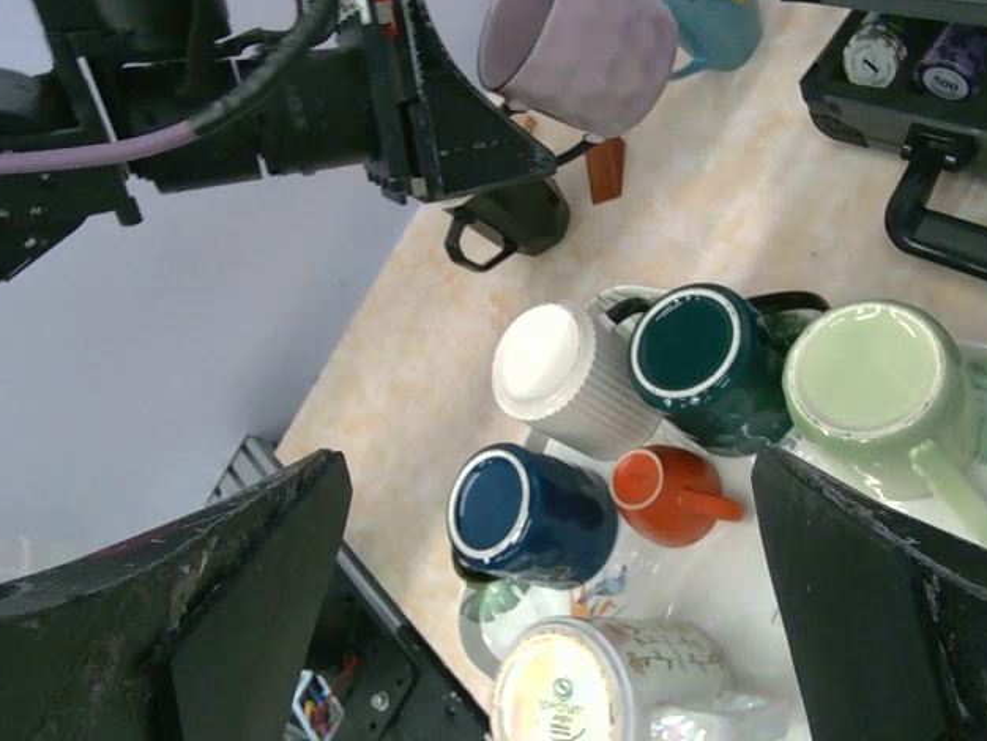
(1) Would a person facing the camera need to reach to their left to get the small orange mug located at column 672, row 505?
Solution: Yes.
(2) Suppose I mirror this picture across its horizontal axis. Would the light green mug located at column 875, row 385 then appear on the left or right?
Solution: Right.
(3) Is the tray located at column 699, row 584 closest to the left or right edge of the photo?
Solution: Right.
